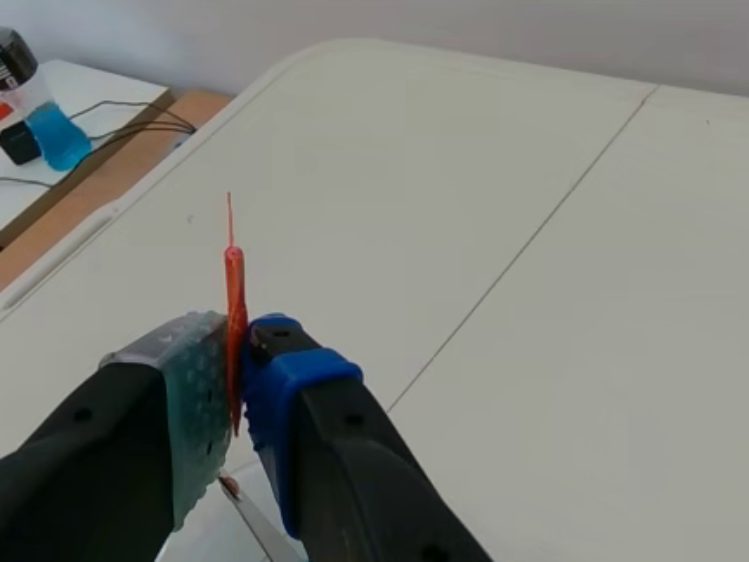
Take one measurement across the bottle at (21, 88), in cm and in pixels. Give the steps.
Actual size ≈ 6.0 cm
Edges: (5, 100), (42, 75)
Size in the image = sqrt((42 - 5)^2 + (100 - 75)^2) = 45 px
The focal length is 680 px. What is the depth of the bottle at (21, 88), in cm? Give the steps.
Distance from the camera = focal length * actual size / size in the image = 680 * 6.0 / 45 = 90.7 cm
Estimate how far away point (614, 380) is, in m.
0.272
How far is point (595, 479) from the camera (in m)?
0.251
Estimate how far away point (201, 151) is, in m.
0.472
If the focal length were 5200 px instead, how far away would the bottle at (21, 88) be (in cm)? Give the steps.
Distance from the camera = focal length * actual size / size in the image = 5200 * 6.0 / 45 = 693.3 cm
